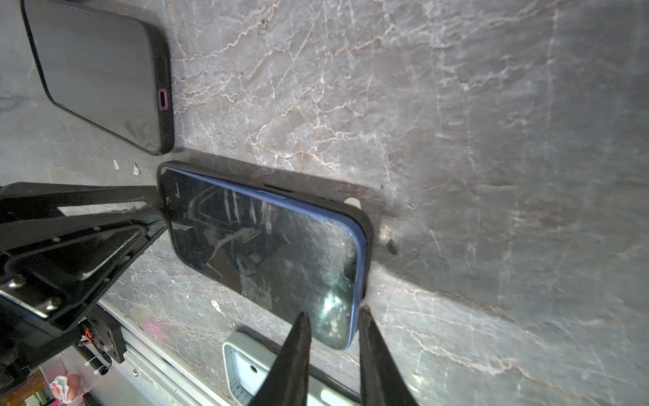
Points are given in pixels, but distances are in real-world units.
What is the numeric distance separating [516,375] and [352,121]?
0.126 m

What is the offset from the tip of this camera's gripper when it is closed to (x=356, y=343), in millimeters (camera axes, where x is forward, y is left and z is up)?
(41, -15, -32)

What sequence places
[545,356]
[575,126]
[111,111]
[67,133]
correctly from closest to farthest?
1. [575,126]
2. [545,356]
3. [111,111]
4. [67,133]

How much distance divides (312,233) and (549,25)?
104 mm

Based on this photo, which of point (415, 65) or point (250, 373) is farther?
point (250, 373)

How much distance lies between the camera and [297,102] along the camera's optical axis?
109 millimetres

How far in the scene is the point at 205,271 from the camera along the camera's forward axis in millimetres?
162

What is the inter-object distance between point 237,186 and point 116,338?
35.5 cm

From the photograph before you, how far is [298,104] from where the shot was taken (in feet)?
0.359

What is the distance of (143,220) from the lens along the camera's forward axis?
0.148m

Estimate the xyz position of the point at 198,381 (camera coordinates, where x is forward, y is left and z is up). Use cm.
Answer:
(24.7, 14.5, -18.8)

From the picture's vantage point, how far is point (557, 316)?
8.7 cm

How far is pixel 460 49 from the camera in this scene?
0.078m

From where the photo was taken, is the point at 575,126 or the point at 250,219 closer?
the point at 575,126

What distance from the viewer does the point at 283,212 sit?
0.110 meters

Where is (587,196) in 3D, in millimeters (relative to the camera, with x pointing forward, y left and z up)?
(74, -83, -1)

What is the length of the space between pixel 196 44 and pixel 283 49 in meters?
0.058

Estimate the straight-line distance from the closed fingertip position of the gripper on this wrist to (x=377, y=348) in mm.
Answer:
27

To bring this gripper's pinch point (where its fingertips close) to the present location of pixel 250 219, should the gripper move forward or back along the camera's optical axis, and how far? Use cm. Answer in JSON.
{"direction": "forward", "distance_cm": 2.9}

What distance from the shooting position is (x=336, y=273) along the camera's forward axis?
107 mm

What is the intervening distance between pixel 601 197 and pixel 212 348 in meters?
0.281

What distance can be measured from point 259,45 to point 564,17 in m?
0.113

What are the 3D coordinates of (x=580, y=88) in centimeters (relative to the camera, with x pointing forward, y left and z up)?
(6.9, -7.4, 3.0)

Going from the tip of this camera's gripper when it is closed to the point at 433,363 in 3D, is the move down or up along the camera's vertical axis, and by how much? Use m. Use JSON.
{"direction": "down", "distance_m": 0.029}

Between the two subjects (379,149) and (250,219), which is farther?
(250,219)

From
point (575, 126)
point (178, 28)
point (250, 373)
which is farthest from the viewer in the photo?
point (250, 373)

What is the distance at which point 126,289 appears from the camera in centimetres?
26.9
